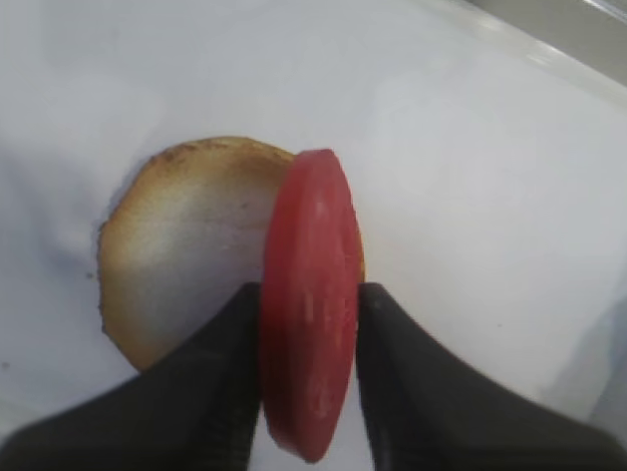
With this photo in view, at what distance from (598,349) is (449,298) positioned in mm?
67

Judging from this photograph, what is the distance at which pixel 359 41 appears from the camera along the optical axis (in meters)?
0.182

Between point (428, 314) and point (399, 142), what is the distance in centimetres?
7.0

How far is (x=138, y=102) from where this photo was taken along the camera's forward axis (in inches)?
7.06

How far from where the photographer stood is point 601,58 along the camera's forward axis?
0.600ft

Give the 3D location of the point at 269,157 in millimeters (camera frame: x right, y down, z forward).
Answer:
(-15, -27, 167)

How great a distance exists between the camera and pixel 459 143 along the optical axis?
189 mm

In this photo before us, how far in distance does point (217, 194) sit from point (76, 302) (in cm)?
7.3

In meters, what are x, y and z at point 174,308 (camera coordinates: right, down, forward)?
(-0.048, 0.025, 0.170)

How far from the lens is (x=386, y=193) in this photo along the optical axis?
19.0 centimetres

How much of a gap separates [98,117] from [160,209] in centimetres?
4.7

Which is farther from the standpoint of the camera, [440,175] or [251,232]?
[440,175]

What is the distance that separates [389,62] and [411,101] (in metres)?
0.017

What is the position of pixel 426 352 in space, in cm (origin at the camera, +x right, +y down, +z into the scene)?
(1.9, 2.0, 8.4)

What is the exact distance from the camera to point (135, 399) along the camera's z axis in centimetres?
6.7

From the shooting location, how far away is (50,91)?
0.177m

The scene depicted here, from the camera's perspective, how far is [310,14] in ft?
0.590

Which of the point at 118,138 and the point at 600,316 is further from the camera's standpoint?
the point at 600,316

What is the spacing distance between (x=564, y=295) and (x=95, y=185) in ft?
0.620

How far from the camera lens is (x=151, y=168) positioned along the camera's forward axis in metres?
0.165
